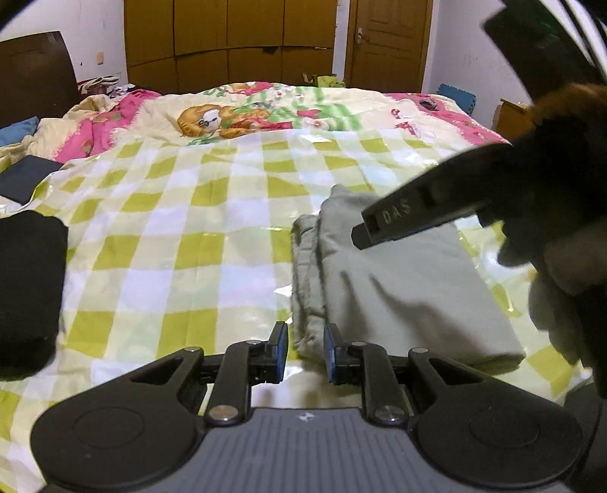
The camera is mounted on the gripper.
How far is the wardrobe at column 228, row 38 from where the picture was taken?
160.5 centimetres
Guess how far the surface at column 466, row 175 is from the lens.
9.1 centimetres
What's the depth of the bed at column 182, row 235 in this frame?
32.5 centimetres
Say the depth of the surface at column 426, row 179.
10.2 centimetres
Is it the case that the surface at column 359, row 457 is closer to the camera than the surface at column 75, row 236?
Yes
